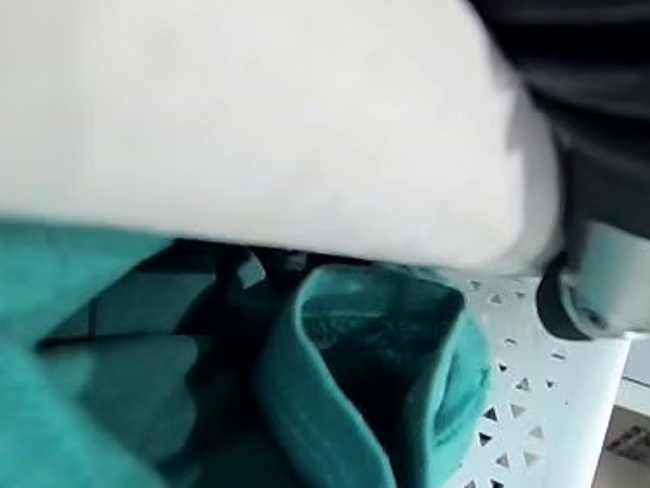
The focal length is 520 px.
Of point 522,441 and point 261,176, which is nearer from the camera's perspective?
point 261,176

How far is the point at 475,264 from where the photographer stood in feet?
0.339

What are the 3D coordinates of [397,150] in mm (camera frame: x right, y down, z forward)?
(9, -12, 66)

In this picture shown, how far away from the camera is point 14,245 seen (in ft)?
0.211

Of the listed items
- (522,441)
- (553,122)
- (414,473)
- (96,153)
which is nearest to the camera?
(96,153)

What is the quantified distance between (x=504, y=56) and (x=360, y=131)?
2.5cm

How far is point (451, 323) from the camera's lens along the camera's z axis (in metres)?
0.123

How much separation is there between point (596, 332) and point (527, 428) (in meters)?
0.035

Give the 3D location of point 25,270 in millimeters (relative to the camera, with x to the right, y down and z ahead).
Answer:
(-37, 3, 66)

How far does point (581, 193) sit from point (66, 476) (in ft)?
0.295

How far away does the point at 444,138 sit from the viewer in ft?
0.226

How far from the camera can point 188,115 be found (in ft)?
0.197

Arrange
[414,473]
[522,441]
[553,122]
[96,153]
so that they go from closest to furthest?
[96,153] < [553,122] < [414,473] < [522,441]

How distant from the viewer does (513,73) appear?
0.073m

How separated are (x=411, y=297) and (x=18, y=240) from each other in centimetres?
8.5

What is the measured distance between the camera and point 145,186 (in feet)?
0.208

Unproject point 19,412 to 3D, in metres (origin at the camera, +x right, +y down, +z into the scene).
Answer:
(-0.039, 0.022, 0.070)

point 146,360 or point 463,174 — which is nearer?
point 463,174

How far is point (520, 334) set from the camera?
144 millimetres

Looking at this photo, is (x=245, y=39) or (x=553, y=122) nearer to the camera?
(x=245, y=39)

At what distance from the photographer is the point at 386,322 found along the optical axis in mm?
125

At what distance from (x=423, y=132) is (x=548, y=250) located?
54mm
